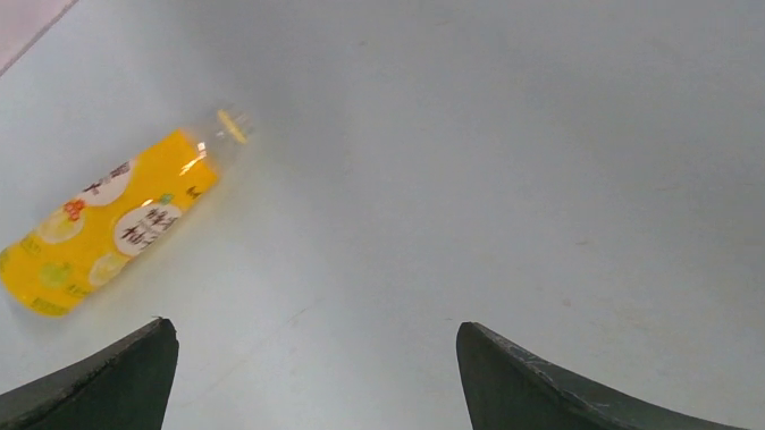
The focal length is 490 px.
TCP lateral offset to the yellow-orange bottle at (57, 266) (millimetres; positive means right) = -184
gripper approach distance the yellow-orange bottle at (57, 266) (millimetres) = 143
